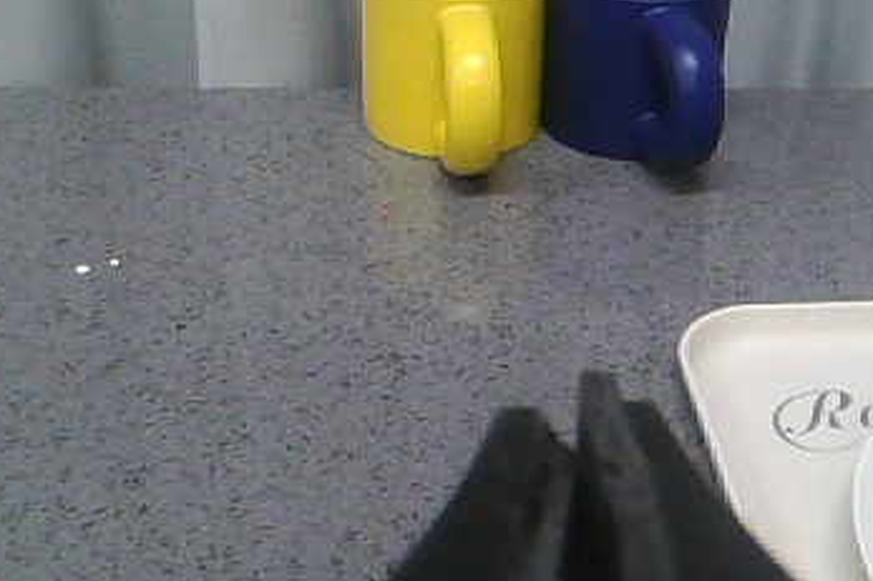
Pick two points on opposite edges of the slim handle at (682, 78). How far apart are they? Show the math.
Real span ≈ 7.0 cm
Edges: (677, 170), (687, 15)
Apparent span = √((687 - 677)² + (170 - 15)²) = 155 px
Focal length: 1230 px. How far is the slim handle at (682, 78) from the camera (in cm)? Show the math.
Depth = focal length · real span / apparent span = 1230 · 7.0 / 155 = 55.5 cm
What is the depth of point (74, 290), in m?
0.466
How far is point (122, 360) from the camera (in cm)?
42.6
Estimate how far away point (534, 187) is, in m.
0.561
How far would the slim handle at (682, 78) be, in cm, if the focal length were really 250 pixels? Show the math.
Depth = focal length · real span / apparent span = 250 · 7.0 / 155 = 11.3 cm
